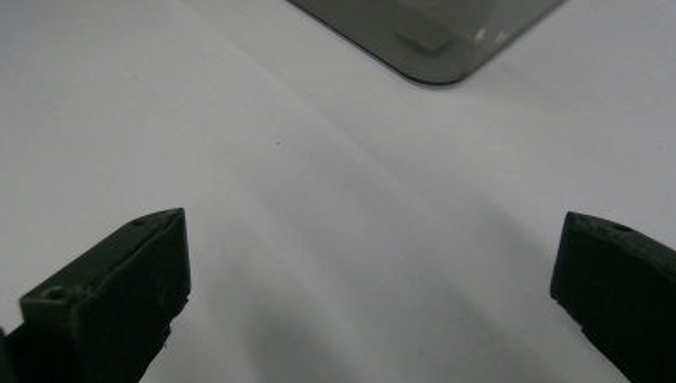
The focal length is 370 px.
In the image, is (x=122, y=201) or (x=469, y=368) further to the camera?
(x=122, y=201)

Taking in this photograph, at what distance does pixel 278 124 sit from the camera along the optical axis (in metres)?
0.15

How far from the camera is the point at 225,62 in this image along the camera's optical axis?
174 millimetres

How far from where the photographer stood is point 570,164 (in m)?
0.14

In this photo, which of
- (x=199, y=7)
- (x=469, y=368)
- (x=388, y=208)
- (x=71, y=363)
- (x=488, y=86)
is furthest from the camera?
(x=199, y=7)

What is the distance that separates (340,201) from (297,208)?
0.051ft

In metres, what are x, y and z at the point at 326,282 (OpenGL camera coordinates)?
(-0.004, -0.029, -0.121)

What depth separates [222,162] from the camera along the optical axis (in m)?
0.14

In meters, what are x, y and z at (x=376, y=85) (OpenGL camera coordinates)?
(0.017, 0.047, -0.165)

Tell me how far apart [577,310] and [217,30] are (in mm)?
187

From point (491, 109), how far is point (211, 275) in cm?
12.9

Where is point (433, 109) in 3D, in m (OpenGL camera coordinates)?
(0.040, 0.035, -0.158)

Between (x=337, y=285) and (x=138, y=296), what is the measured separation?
0.07m

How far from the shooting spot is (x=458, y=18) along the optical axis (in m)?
0.19

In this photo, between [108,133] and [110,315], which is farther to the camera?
[108,133]

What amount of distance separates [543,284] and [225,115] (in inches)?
5.29

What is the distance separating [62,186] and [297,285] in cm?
10.0

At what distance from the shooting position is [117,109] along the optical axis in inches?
6.27

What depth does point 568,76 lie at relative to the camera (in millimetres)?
169

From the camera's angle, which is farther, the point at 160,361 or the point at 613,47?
the point at 613,47

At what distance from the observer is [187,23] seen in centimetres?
18.9

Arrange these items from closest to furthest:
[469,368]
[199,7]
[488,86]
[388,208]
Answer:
[469,368] < [388,208] < [488,86] < [199,7]

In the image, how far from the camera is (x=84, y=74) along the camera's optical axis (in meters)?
0.17
